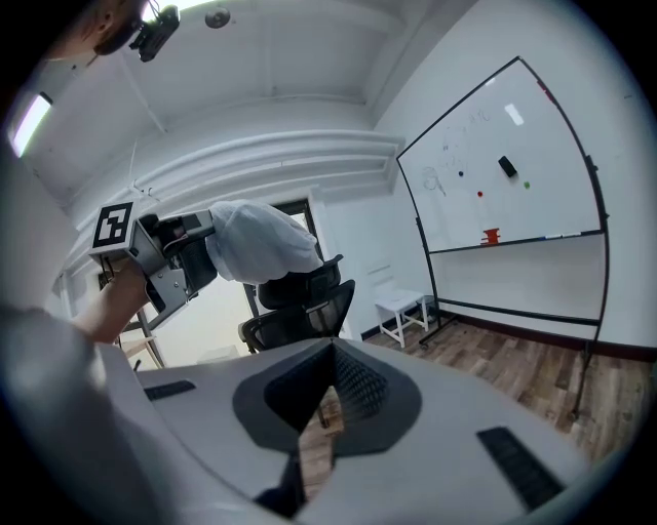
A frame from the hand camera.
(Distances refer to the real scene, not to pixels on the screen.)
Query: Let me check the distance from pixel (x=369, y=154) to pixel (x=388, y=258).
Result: Somewhere around 1.23 meters.
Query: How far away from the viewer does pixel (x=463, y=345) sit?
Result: Roughly 0.99 meters.
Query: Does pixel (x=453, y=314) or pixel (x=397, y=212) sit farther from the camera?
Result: Looks like pixel (x=397, y=212).
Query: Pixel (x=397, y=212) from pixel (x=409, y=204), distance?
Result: About 0.23 meters.
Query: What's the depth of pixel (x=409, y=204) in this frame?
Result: Maybe 1.60 meters.
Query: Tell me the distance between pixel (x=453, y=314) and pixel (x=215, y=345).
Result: Best guess: 2.76 meters.
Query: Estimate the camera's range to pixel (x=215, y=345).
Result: It's 1.49 meters away.
